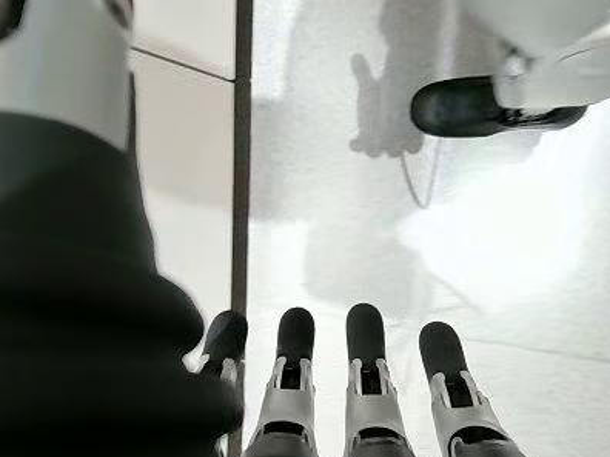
Q: distance from camera to the spot at pixel [469, 291]?
a: 111 in
b: 23 in
c: 51 in
A: b
Q: Tell me the distance from the camera to the spot at pixel [583, 282].
a: 22 in
b: 12 in
A: a
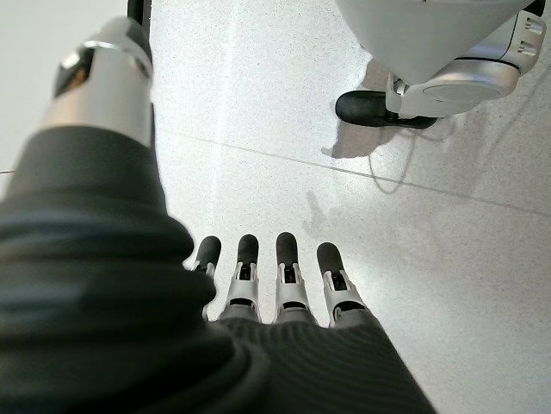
Q: distance from camera to the spot at pixel [219, 28]?
a: 45 in
b: 76 in
c: 26 in
d: 129 in
A: c
Q: Tell me the distance from the camera to the spot at pixel [461, 172].
a: 23 in
b: 12 in
c: 6 in
d: 44 in
A: a
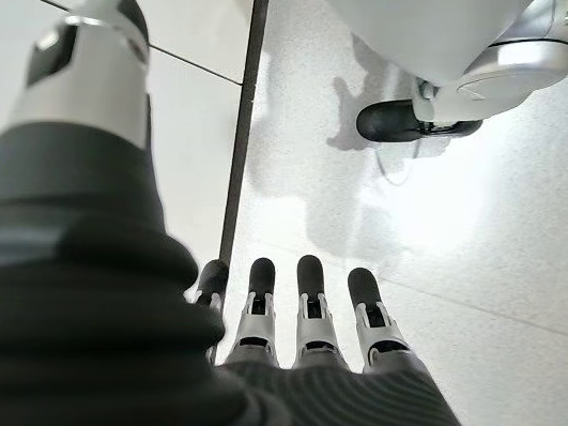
Q: distance from camera to the spot at pixel [466, 379]?
a: 24 in
b: 9 in
c: 14 in
d: 39 in
A: a
Q: Tell me the distance from the camera to the spot at pixel [512, 136].
a: 13 in
b: 32 in
c: 9 in
d: 21 in
A: d
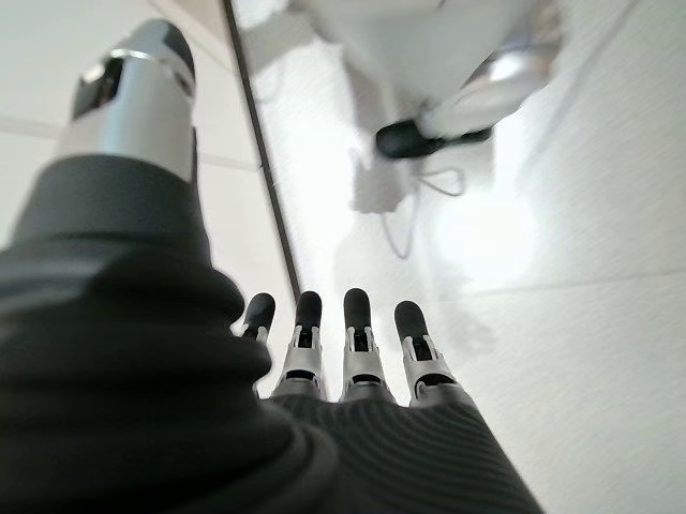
Q: distance from camera to the spot at pixel [322, 73]?
a: 25 in
b: 39 in
A: a
Q: Tell me the distance from the camera to the spot at pixel [443, 315].
a: 38 in
b: 23 in
A: b
